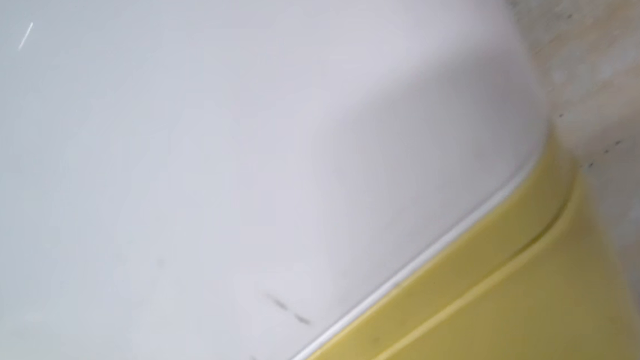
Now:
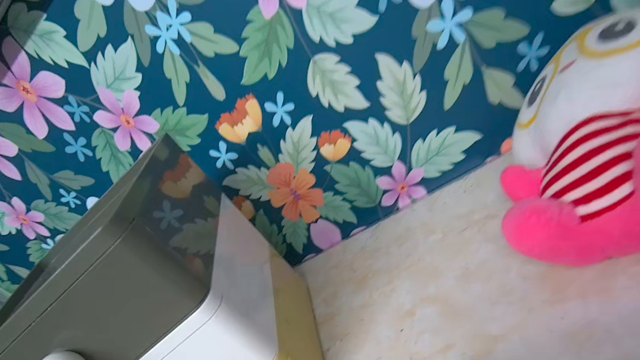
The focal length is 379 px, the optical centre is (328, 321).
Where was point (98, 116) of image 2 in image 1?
out of view
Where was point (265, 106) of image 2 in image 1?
out of view
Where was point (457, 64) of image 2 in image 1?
out of view
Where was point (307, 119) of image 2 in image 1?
out of view
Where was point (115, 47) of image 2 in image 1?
out of view
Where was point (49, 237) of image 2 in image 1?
out of view
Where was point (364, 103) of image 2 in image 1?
out of view
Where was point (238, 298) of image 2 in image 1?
out of view
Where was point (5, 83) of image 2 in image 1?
out of view
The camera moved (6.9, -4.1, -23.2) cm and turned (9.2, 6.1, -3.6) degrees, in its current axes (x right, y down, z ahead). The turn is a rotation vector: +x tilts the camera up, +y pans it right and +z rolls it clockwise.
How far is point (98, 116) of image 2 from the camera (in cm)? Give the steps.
Match in image 1: out of view, so can't triangulate
Depth ≈ 44.4 cm
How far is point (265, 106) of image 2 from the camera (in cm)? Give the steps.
Match in image 1: out of view, so can't triangulate
Depth ≈ 41.9 cm
